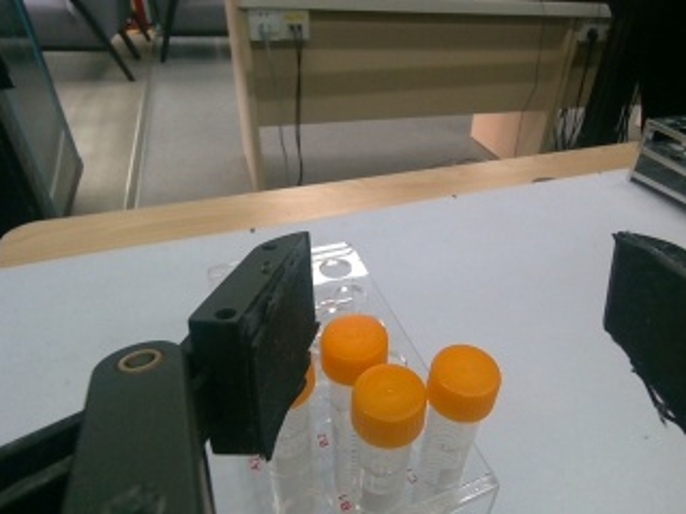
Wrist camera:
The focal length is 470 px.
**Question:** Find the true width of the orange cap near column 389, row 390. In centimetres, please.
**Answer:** 2.0 centimeters

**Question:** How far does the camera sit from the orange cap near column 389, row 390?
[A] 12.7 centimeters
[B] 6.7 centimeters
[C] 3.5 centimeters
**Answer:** A

